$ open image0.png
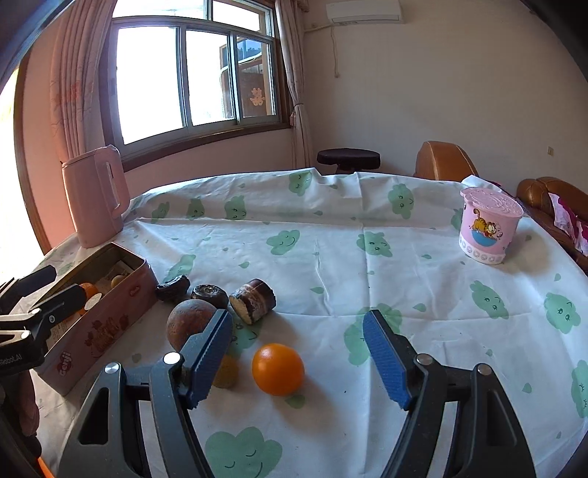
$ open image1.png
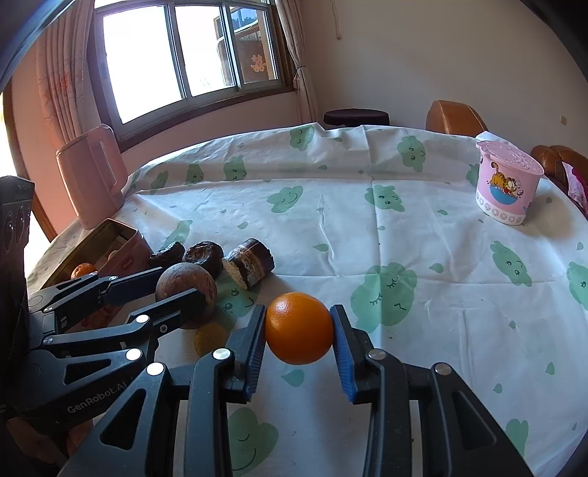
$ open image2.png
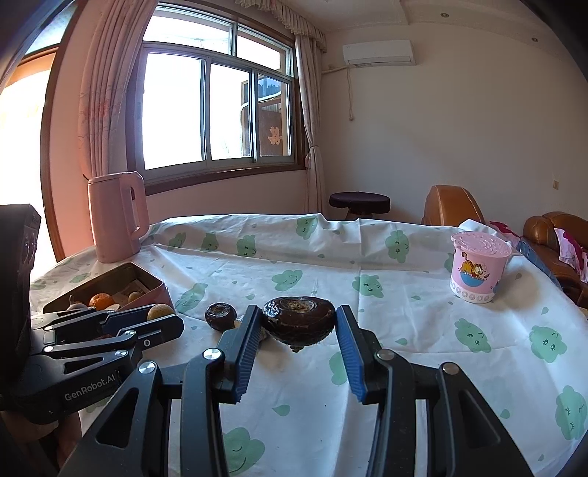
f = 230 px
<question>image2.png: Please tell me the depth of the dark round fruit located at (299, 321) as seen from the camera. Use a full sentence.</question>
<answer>Seen from the camera, the dark round fruit located at (299, 321) lies at a depth of 0.111 m.</answer>
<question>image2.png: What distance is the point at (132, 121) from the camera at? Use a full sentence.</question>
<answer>From where the picture was taken, the point at (132, 121) is about 0.855 m away.</answer>
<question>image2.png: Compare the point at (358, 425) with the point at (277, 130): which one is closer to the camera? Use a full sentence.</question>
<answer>Of the point at (358, 425) and the point at (277, 130), nearest the camera position is the point at (358, 425).</answer>
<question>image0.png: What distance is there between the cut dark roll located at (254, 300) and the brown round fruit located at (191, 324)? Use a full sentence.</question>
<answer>The distance separating the cut dark roll located at (254, 300) and the brown round fruit located at (191, 324) is roughly 0.058 m.</answer>
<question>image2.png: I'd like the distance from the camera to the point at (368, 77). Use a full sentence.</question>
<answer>Looking through the camera, the point at (368, 77) is about 1.859 m away.</answer>
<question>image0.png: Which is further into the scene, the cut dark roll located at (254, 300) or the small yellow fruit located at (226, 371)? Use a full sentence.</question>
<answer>Seen from the camera, of the cut dark roll located at (254, 300) and the small yellow fruit located at (226, 371) the further one is the cut dark roll.</answer>
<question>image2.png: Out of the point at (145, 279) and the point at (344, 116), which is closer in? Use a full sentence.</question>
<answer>Comparing the point at (145, 279) and the point at (344, 116), the smaller distance from the camera belongs to the point at (145, 279).</answer>
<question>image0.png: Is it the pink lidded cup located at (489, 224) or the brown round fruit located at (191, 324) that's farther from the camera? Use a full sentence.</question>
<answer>Ranking the pink lidded cup located at (489, 224) and the brown round fruit located at (191, 324) by depth, the farther comes out as the pink lidded cup.</answer>
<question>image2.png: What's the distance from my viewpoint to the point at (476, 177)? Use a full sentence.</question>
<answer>From where the picture was taken, the point at (476, 177) is about 1.653 m away.</answer>
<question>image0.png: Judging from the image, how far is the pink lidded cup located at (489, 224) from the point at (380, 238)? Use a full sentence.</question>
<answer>Taking depth into account, the pink lidded cup located at (489, 224) and the point at (380, 238) are 0.160 m apart.</answer>
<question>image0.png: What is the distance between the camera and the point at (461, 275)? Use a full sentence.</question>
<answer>The distance from the camera to the point at (461, 275) is 0.224 m.</answer>
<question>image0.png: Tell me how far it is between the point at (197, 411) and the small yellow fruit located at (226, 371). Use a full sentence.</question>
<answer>The estimated distance from the small yellow fruit located at (226, 371) to the point at (197, 411) is 0.042 m.</answer>
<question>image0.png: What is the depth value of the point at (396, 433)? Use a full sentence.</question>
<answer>The distance from the camera to the point at (396, 433) is 0.101 m.</answer>
